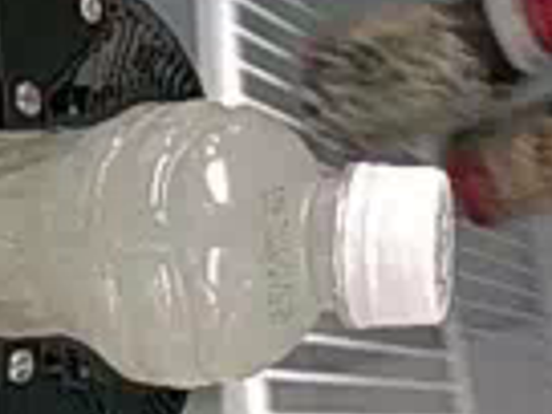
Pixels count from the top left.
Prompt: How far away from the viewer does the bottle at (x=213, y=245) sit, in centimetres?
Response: around 15.6 cm

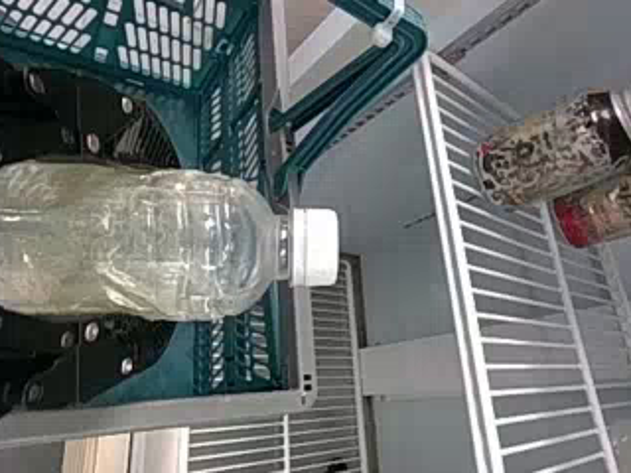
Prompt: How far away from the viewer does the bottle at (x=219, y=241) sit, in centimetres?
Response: around 15.1 cm

